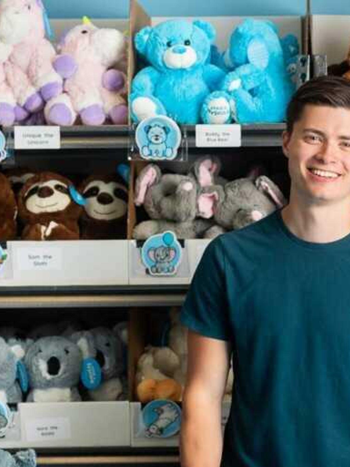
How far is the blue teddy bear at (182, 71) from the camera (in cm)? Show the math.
Endpoints: (180, 18), (181, 125)
True size ≈ 30.5 cm
Size in the image = √((181 - 180)² + (125 - 18)²) = 107 px
Focal length ≈ 990 px
Distance from the camera = focal length · true size / size in the image = 990 · 30.5 / 107 = 282.2 cm
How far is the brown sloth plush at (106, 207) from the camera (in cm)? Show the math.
Endpoints: (103, 174), (103, 239)
True size ≈ 19.5 cm
Size in the image = 239 - 174 = 65 px
Distance from the camera = focal length · true size / size in the image = 990 · 19.5 / 65 = 297.0 cm
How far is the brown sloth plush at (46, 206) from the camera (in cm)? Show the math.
Endpoints: (49, 171), (49, 240)
True size ≈ 20.2 cm
Size in the image = 240 - 171 = 69 px
Distance from the camera = focal length · true size / size in the image = 990 · 20.2 / 69 = 289.8 cm
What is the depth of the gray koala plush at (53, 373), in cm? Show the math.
Endpoints: (52, 335), (52, 402)
True size ≈ 19.4 cm
Size in the image = 402 - 335 = 67 px
Distance from the camera = focal length · true size / size in the image = 990 · 19.4 / 67 = 286.7 cm
